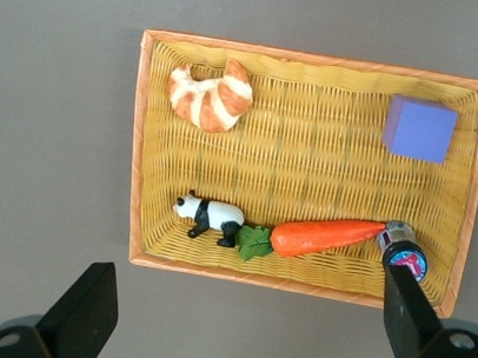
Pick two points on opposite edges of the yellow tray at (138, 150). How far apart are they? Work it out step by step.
Actual size ≈ 28.0 cm
Opposite edges: (284, 290), (320, 55)
Apparent size = √((320 − 284)² + (290 − 55)²) = 238 px
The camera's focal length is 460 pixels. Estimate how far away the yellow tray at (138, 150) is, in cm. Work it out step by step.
Depth = focal length × actual size ÷ apparent size = 460 × 28.0 ÷ 238 = 54.1 cm
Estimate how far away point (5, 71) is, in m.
0.596
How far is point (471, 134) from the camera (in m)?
0.513
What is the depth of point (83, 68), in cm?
58.9
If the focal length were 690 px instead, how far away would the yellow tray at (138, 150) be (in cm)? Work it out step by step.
Depth = focal length × actual size ÷ apparent size = 690 × 28.0 ÷ 238 = 81.2 cm
